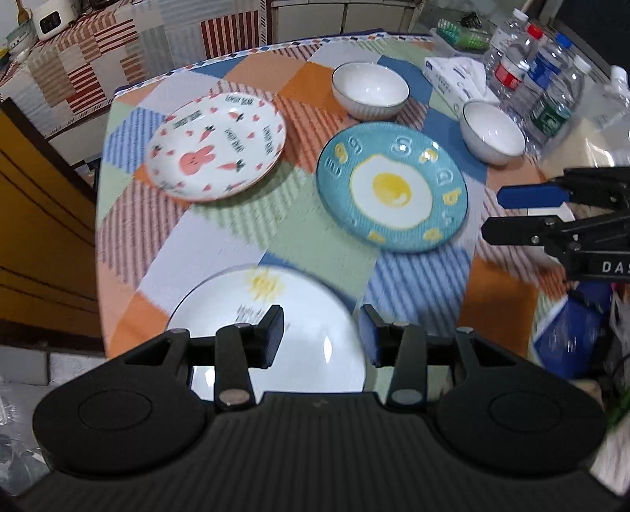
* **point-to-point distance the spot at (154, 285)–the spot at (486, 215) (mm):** 456
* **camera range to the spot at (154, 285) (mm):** 311
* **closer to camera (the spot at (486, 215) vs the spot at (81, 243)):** spot at (486, 215)
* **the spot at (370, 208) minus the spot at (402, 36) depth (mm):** -223
